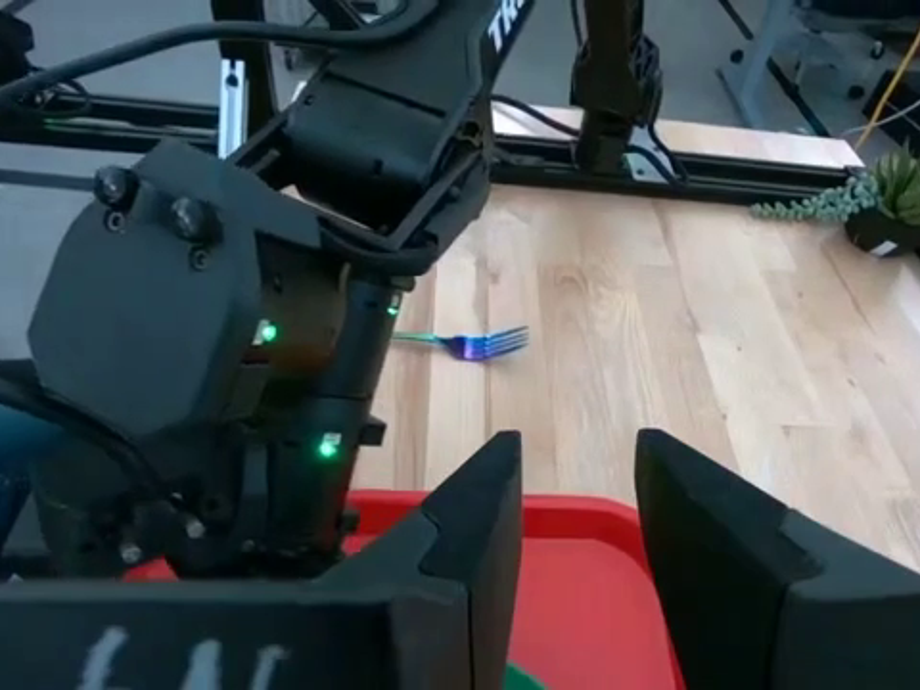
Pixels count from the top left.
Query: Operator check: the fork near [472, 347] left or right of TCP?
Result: left
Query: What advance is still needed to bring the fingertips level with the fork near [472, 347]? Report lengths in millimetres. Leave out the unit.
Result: 374
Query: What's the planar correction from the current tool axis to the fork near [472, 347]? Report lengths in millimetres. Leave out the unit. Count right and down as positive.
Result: [-46, 121]
